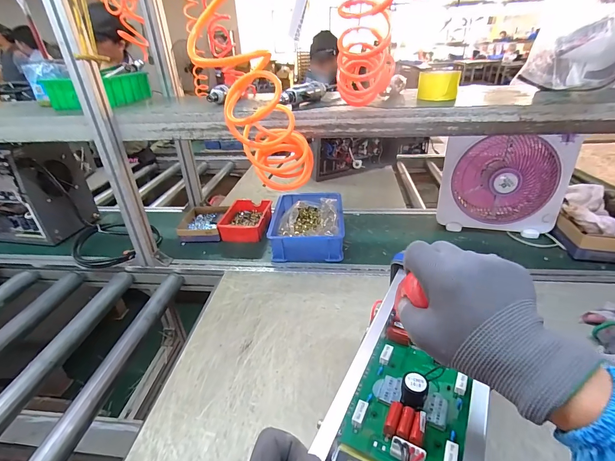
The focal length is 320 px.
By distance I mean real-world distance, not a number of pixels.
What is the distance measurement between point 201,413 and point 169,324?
1.889 ft

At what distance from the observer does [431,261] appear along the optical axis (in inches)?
9.72

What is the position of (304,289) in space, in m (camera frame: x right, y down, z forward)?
(-0.007, 0.147, 0.796)

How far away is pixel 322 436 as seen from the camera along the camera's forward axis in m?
0.267

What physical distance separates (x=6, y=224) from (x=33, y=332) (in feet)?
1.764

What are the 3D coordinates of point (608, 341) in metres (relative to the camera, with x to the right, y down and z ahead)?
(0.568, 0.210, 0.601)

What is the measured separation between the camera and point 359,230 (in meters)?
1.039

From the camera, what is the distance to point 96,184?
1.616 meters

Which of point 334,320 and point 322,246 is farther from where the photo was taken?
point 322,246

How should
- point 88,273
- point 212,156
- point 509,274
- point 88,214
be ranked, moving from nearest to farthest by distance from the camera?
point 509,274
point 88,273
point 88,214
point 212,156

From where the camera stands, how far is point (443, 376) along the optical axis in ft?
1.140

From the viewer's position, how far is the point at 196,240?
1.021 meters

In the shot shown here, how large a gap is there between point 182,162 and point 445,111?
2.892 ft

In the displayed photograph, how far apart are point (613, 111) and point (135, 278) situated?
3.987ft

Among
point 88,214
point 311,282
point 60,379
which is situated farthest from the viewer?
point 60,379

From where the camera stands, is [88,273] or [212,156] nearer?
[88,273]

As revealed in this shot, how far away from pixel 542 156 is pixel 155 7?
1.152 meters

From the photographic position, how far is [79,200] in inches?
44.54

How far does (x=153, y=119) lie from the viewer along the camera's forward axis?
0.731m

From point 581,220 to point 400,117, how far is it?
62.6cm

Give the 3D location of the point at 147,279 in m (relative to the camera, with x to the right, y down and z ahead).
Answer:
(-0.486, 0.150, 0.971)

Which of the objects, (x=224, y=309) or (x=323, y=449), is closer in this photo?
(x=323, y=449)

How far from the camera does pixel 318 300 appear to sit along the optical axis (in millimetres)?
761
